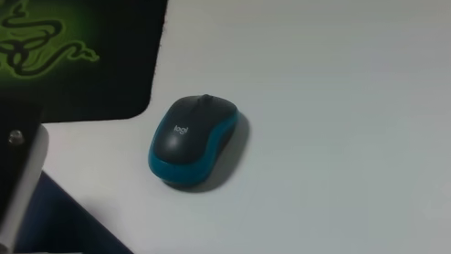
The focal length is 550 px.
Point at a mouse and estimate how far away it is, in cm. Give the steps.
Pixel: (195, 129)
Endpoints: (166, 182), (214, 96)
Span in pixels = √((214 − 166)² + (182 − 96)²) = 98 px
True span ≈ 8.4 cm
Depth = focal length × true span ÷ span in pixels = 550 × 8.4 ÷ 98 = 47.1 cm
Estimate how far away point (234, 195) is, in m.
0.44
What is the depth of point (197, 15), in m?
0.57
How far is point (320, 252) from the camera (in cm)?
40.4
